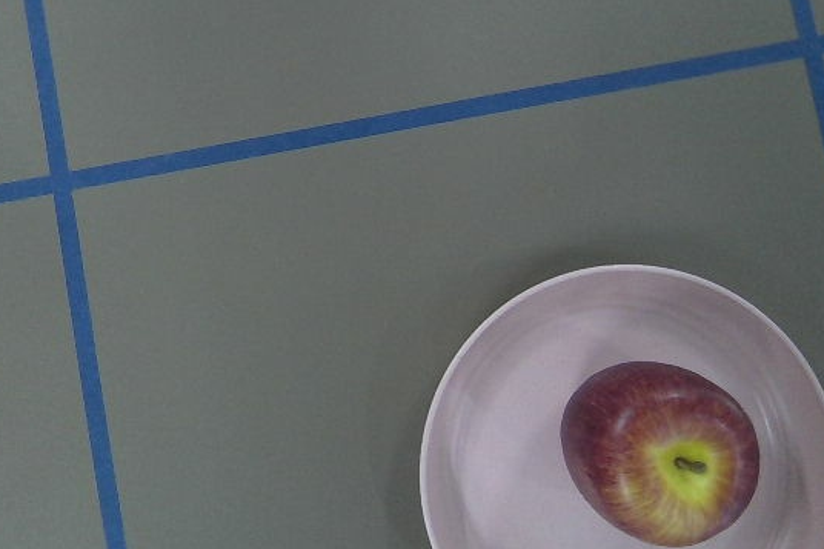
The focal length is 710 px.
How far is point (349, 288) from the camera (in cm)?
37.3
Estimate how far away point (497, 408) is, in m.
0.361
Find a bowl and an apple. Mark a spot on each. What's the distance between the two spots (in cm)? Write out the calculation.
Bowl: pixel (517, 535), depth: about 35.7 cm
Apple: pixel (660, 446), depth: about 29.2 cm
Gap in the image plane: about 7.7 cm
Depth gap = 35.7 - 29.2 = 6.5 cm
Distance = sqrt(gap in the image plane^2 + depth gap^2) = sqrt(7.7^2 + 6.5^2) = 10.1 cm
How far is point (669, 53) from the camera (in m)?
0.377
